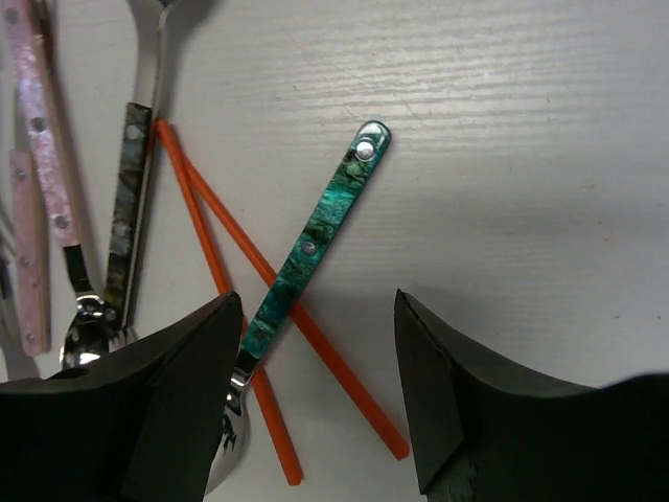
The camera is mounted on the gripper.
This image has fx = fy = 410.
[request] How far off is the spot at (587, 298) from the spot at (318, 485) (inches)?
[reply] 6.2 inches
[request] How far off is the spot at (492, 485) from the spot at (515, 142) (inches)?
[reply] 5.0 inches
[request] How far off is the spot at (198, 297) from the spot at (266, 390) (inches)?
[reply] 2.2 inches
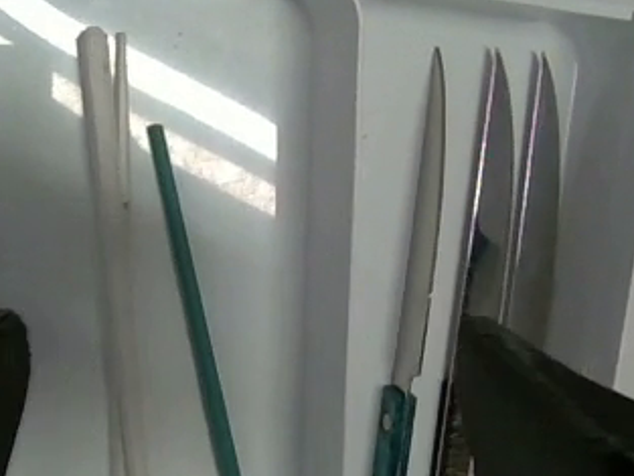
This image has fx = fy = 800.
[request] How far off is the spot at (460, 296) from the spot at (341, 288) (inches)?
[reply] 2.7 inches
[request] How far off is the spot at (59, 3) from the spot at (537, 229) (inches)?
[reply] 7.2 inches
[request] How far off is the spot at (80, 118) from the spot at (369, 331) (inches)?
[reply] 4.8 inches
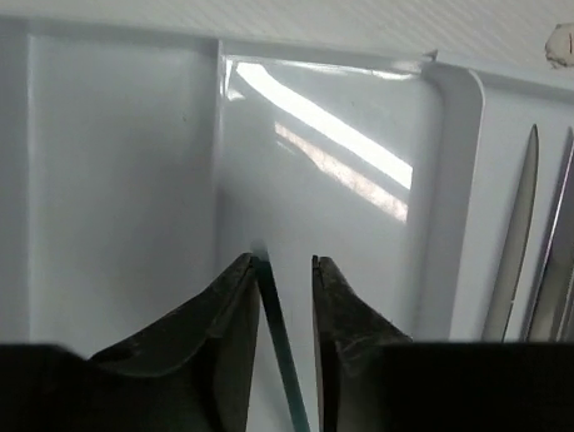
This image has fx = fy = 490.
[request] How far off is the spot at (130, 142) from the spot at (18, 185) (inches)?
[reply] 2.0 inches
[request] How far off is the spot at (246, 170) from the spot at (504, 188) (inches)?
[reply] 4.9 inches
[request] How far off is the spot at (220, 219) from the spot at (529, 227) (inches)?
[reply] 5.8 inches
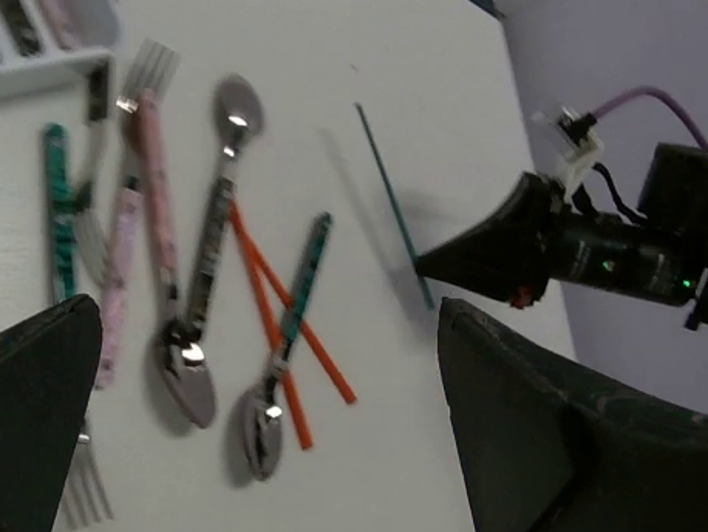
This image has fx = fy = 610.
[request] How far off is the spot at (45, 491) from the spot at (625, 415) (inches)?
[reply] 4.0 inches
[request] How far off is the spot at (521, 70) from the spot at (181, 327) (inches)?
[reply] 30.4 inches
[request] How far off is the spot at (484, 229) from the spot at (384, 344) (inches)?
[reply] 5.0 inches
